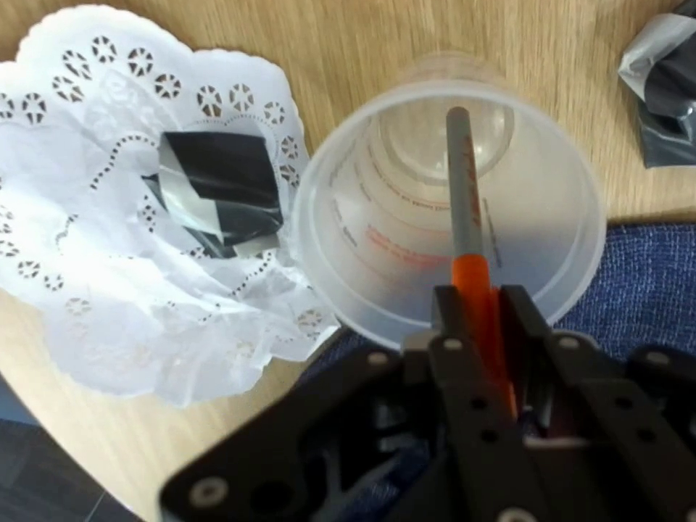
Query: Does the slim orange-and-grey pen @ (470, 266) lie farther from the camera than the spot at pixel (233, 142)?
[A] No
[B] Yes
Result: [A] No
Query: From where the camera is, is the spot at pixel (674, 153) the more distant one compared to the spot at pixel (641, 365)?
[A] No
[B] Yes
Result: [B] Yes
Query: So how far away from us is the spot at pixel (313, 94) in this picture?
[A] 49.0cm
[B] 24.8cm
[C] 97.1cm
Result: [B] 24.8cm
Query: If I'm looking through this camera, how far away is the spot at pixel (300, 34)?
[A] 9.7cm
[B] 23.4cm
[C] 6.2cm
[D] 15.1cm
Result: [B] 23.4cm
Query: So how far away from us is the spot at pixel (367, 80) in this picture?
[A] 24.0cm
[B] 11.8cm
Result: [A] 24.0cm
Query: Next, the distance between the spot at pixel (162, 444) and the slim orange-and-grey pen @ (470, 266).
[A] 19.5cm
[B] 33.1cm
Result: [B] 33.1cm
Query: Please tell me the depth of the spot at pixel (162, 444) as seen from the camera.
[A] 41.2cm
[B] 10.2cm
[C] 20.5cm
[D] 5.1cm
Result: [A] 41.2cm
